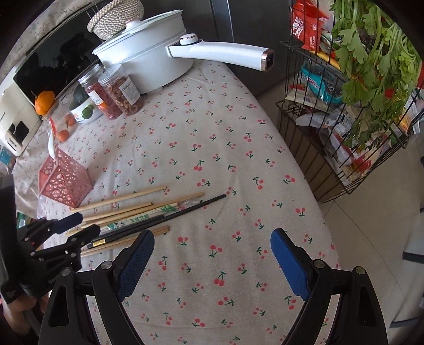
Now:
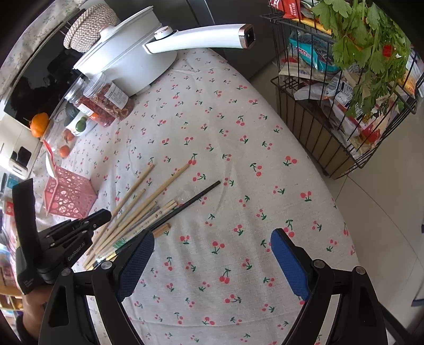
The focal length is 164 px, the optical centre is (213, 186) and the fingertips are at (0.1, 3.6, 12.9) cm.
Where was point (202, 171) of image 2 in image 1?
[207, 178]
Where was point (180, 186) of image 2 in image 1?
[183, 190]
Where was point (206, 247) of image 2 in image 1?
[203, 250]
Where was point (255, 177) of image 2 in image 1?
[257, 190]
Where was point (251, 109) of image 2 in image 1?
[259, 128]
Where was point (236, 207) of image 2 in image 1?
[236, 215]
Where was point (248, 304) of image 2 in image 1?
[240, 307]
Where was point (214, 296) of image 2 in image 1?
[207, 298]
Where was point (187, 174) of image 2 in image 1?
[192, 179]
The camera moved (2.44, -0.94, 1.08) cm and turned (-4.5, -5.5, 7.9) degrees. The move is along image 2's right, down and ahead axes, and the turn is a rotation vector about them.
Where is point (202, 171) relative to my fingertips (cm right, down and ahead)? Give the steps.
Match in image 1: (207, 178)
Lens distortion: small
With the camera's turn undone = (207, 178) rotated by (4.5, 5.5, -7.9) degrees = (221, 165)
Disparity in x = 221 - 202 = 19 px
Pixels from centre = 221 - 213 = 8 px
Depth = (focal length · move right - pixels from centre · move ahead) / disparity = (164 · 2.44 - 8 · 1.08) / 19 = (400.16 - 8.64) / 19 = 391.52 / 19 = 20.6 cm
Right of the camera = (x - centre x) · depth / focal length = (202 - 213) · 20.6 / 164 = -1.4 cm
Down from the camera = (y - centre y) · depth / focal length = (171 - 186) · 20.6 / 164 = -1.9 cm
From the fingertips = (right, down, depth) - fingertips = (-1.4, -1.9, 20.6) - (0.1, 3.6, 12.9) = (-1.5, -5.5, 7.7) cm
If I closed now, would that point be between the fingertips? no
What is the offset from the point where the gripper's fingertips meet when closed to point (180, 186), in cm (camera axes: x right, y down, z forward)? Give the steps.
Match in image 1: (183, 190)
Lens distortion: small
With the camera's turn undone = (183, 190) rotated by (4.5, 5.5, -7.9) degrees = (199, 180)
Disparity in x = 199 - 180 = 19 px
Pixels from centre = 199 - 213 = -14 px
Depth = (focal length · move right - pixels from centre · move ahead) / disparity = (164 · 2.44 - (-14) · 1.08) / 19 = (400.16 - (-15.12)) / 19 = 415.28 / 19 = 21.9 cm
Right of the camera = (x - centre x) · depth / focal length = (180 - 213) · 21.9 / 164 = -4.4 cm
Down from the camera = (y - centre y) · depth / focal length = (186 - 186) · 21.9 / 164 = 0.0 cm
From the fingertips = (right, down, depth) - fingertips = (-4.4, 0.0, 21.9) - (0.1, 3.6, 12.9) = (-4.5, -3.6, 9.0) cm
If I closed now, would that point be between the fingertips? no
